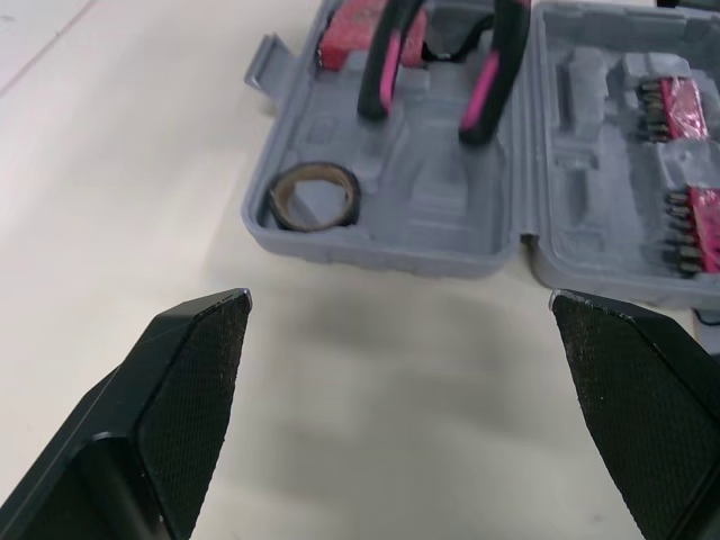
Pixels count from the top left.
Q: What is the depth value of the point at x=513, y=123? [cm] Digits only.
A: 22.4
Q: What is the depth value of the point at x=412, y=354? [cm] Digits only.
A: 17.4
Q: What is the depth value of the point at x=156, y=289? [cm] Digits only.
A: 19.2
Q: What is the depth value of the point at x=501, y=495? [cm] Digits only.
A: 14.3
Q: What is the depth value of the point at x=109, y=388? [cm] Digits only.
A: 6.0
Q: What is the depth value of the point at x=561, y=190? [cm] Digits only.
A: 20.8
